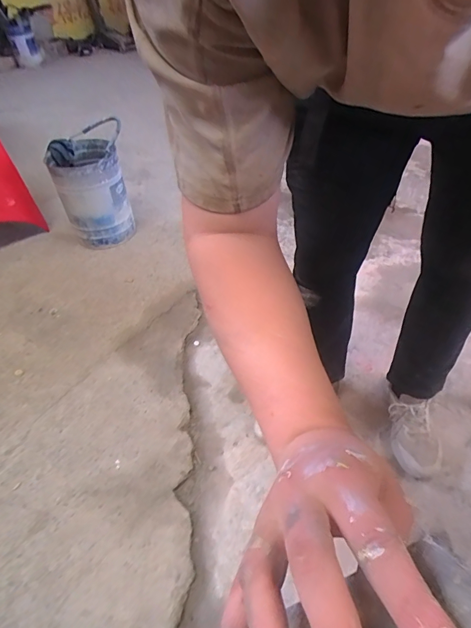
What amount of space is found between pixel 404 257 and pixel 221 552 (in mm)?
1262

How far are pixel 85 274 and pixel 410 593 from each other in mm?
1509

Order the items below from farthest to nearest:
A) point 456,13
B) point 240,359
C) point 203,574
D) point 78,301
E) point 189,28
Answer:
point 78,301
point 203,574
point 240,359
point 189,28
point 456,13

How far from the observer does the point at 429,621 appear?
0.134m

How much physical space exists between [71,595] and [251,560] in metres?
0.817

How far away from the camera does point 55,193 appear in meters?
1.968

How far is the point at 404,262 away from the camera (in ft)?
4.944

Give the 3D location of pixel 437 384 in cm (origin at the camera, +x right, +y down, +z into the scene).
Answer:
(49.1, 17.1, 89.7)

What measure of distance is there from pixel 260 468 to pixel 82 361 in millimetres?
648

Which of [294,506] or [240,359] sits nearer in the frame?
[294,506]

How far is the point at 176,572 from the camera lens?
2.572 ft

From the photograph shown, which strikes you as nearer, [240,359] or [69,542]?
[240,359]

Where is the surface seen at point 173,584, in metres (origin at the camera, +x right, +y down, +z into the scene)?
(-0.130, 0.564, 0.767)

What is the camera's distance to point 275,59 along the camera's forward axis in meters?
0.244

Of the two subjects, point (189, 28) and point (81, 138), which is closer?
point (189, 28)

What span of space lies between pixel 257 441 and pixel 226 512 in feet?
0.624

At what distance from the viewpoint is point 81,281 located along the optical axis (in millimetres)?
1443

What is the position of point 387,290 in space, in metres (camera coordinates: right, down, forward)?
(0.586, -0.090, 1.425)

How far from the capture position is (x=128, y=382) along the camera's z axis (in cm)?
111.7

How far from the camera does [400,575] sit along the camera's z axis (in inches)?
5.93

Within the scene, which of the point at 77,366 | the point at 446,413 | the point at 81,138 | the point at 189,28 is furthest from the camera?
the point at 81,138

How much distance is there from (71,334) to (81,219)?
51.9cm

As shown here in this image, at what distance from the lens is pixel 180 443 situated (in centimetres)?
98.3
